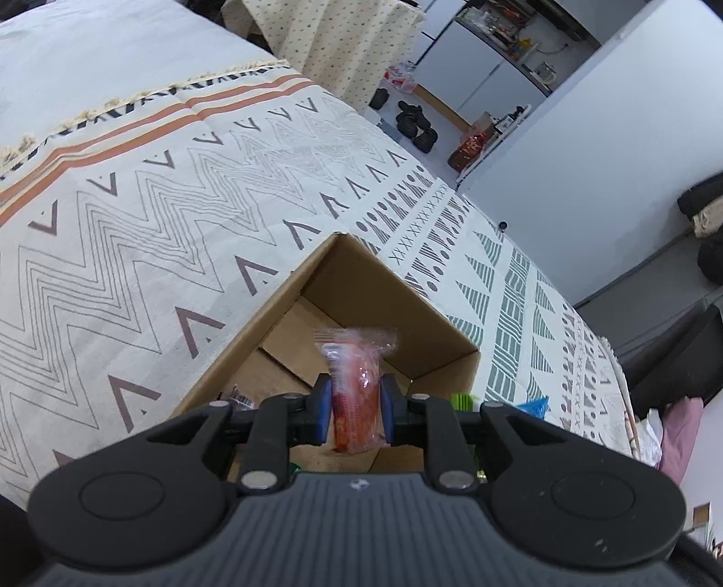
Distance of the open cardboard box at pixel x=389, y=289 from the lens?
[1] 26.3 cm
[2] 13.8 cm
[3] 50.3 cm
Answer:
1
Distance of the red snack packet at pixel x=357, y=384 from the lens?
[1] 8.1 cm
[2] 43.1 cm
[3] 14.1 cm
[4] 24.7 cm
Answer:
3
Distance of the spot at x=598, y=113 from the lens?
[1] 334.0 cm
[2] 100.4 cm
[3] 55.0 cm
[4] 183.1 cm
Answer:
2
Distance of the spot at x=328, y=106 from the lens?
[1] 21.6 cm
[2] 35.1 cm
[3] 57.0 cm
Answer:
3
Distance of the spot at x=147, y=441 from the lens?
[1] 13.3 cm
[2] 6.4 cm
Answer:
2
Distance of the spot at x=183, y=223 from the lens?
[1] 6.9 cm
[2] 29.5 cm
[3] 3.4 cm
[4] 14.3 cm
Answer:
2
